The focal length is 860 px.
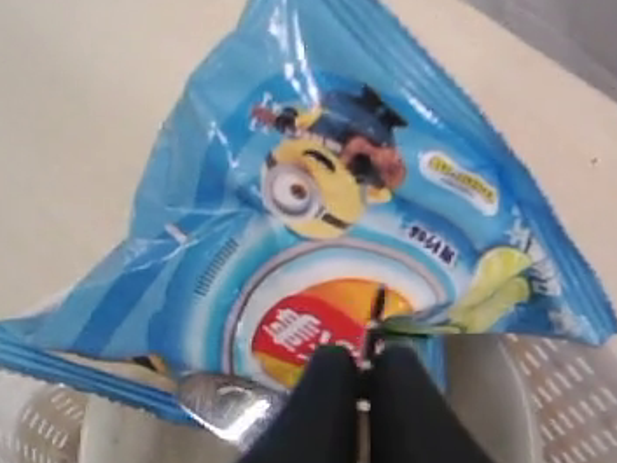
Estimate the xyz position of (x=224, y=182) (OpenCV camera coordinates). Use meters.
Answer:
(-0.018, -0.010, 0.183)

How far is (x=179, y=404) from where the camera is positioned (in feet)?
0.66

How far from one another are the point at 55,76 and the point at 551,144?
0.20 meters

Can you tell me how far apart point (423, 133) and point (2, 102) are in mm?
209

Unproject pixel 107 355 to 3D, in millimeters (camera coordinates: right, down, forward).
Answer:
(-45, 28, 197)

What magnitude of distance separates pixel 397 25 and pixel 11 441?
0.496ft

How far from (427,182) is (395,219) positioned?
0.040 ft

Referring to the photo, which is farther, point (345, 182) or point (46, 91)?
point (46, 91)

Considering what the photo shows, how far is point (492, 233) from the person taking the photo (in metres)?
0.20

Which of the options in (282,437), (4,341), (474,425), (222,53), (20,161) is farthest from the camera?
(20,161)

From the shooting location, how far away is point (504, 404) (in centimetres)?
25.8

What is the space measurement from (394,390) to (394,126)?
10.1 cm

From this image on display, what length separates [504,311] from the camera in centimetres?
22.4

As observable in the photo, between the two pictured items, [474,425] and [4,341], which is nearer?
[4,341]

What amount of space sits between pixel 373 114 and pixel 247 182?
3.3 centimetres

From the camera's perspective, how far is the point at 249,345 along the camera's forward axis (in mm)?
187

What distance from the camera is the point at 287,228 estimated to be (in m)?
0.18

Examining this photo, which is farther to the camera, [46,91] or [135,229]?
[46,91]

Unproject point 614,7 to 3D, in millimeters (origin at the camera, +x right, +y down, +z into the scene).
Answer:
(264, -193, 731)

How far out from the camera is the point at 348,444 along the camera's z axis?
0.296 feet

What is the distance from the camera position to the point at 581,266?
0.694 feet

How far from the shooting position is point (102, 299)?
0.642 ft

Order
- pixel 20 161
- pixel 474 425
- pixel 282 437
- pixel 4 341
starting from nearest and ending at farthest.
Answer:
pixel 282 437, pixel 4 341, pixel 474 425, pixel 20 161
